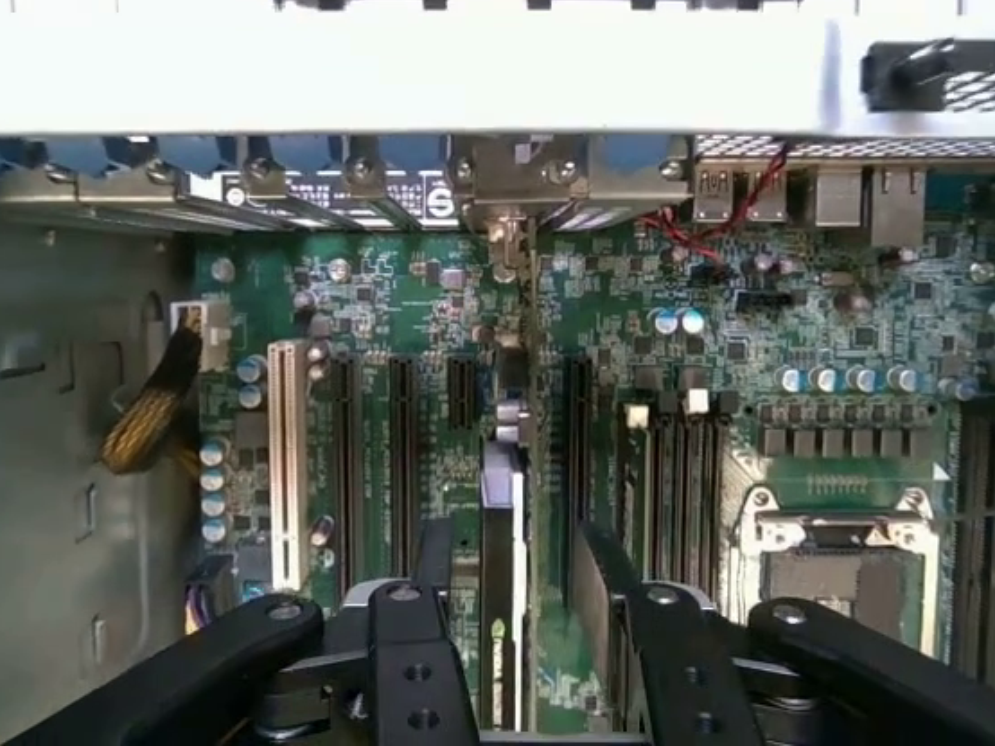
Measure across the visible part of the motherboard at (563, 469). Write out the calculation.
Physical span ~ 27.2 cm
Edge pixels: (204, 501), (959, 435)
Span in the image = sqrt((959 - 204)**2 + (501 - 435)**2) = 758 px
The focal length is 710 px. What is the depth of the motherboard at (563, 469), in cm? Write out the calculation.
Distance from the camera = focal length * physical span / span in the image = 710 * 27.2 / 758 = 25.5 cm
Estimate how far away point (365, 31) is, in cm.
9.7
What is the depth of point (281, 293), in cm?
25.2
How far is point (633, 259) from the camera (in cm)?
24.9
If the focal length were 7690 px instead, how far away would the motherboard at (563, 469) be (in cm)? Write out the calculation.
Distance from the camera = focal length * physical span / span in the image = 7690 * 27.2 / 758 = 275.9 cm
